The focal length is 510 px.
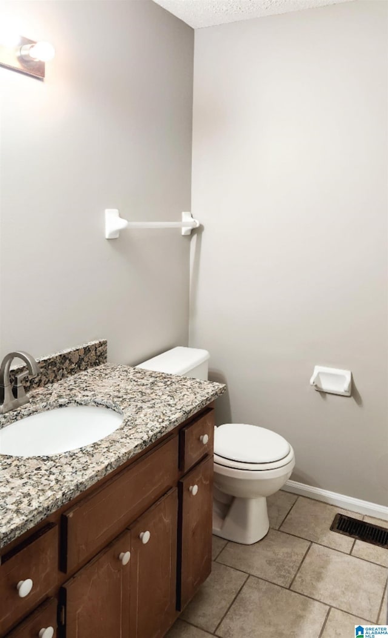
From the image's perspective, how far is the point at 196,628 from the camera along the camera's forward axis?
69.6 inches

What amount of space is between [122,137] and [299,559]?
1.91 metres

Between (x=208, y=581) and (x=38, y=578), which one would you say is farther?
(x=208, y=581)

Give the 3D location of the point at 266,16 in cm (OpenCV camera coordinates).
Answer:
(34, -141, 237)

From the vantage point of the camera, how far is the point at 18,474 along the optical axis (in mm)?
1154

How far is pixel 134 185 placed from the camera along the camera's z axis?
220 cm

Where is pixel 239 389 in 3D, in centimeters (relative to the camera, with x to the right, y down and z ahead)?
(24, 38, 274)

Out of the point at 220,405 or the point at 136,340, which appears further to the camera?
the point at 220,405

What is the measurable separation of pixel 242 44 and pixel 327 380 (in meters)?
1.67

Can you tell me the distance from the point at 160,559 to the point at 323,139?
187 centimetres

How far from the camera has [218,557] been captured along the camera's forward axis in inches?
84.1

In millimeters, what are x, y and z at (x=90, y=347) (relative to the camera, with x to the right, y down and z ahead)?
(-403, 111, 1974)

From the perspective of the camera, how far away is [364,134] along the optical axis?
2236mm

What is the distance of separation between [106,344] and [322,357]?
3.49 ft

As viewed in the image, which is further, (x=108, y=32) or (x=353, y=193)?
(x=353, y=193)

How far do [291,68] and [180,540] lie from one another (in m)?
2.06

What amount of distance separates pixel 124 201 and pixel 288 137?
0.87 meters

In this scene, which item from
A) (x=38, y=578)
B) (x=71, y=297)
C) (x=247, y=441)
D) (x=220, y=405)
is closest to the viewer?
(x=38, y=578)

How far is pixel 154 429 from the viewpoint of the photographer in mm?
1398

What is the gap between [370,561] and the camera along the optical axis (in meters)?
2.12

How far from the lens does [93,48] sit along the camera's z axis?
6.18 ft

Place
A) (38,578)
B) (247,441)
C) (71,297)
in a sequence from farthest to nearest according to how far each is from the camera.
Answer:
1. (247,441)
2. (71,297)
3. (38,578)

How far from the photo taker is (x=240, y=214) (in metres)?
2.59
